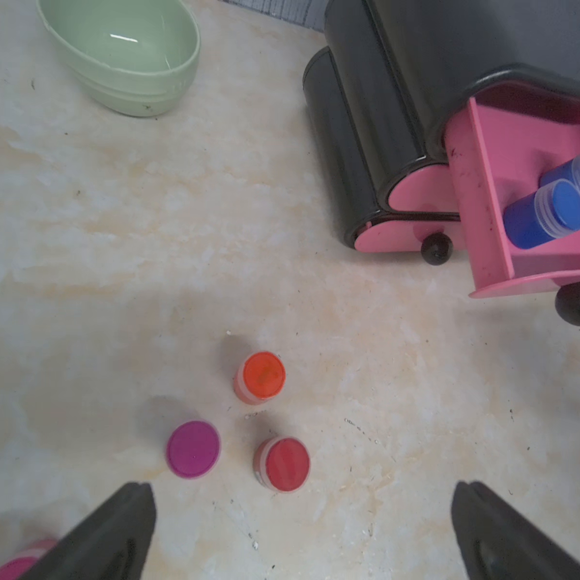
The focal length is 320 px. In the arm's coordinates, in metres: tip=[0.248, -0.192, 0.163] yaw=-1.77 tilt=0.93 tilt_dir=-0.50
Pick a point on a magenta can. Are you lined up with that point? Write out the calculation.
Magenta can: pixel (193, 448)
Where the gripper would land if lowered straight down: (213, 469)
Error right in the image ≈ -0.018 m
Error up in the image ≈ 0.012 m
Image right, in the arm's axes = (cos(yaw), sin(yaw)) = (cos(-1.77), sin(-1.77)) = (-0.198, -0.980)
Image up, in the arm's axes = (-sin(yaw), cos(yaw)) = (0.980, -0.198)
Move = error right × image right + error up × image up = -0.018 × (-0.198, -0.980) + 0.012 × (0.980, -0.198) = (0.015, 0.015) m
Target = tip + move = (0.248, -0.192) + (0.015, 0.015) = (0.263, -0.177) m
Distance to move = √(0.015² + 0.015²) = 0.021 m
Lined up (within 0.02 m)? 0.021 ≥ 0.02, so no
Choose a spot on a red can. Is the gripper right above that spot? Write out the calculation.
Red can: pixel (283, 463)
Where the gripper would land if lowered straight down: (213, 469)
Error right in the image ≈ 0.039 m
Error up in the image ≈ 0.004 m
Image right, in the arm's axes = (cos(yaw), sin(yaw)) = (cos(-1.77), sin(-1.77)) = (-0.198, -0.980)
Image up, in the arm's axes = (-sin(yaw), cos(yaw)) = (0.980, -0.198)
Move = error right × image right + error up × image up = 0.039 × (-0.198, -0.980) + 0.004 × (0.980, -0.198) = (-0.004, -0.039) m
Target = tip + move = (0.248, -0.192) + (-0.004, -0.039) = (0.244, -0.231) m
Distance to move = √((-0.004)² + (-0.039)²) = 0.039 m
Lined up (within 0.02 m)? 0.039 ≥ 0.02, so no
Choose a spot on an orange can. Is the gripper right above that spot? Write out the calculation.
Orange can: pixel (260, 376)
Where the gripper would land if lowered straight down: (213, 469)
Error right in the image ≈ 0.022 m
Error up in the image ≈ 0.054 m
Image right, in the arm's axes = (cos(yaw), sin(yaw)) = (cos(-1.77), sin(-1.77)) = (-0.198, -0.980)
Image up, in the arm's axes = (-sin(yaw), cos(yaw)) = (0.980, -0.198)
Move = error right × image right + error up × image up = 0.022 × (-0.198, -0.980) + 0.054 × (0.980, -0.198) = (0.049, -0.032) m
Target = tip + move = (0.248, -0.192) + (0.049, -0.032) = (0.297, -0.224) m
Distance to move = √(0.049² + (-0.032)²) = 0.059 m
Lined up (within 0.02 m)? 0.059 ≥ 0.02, so no
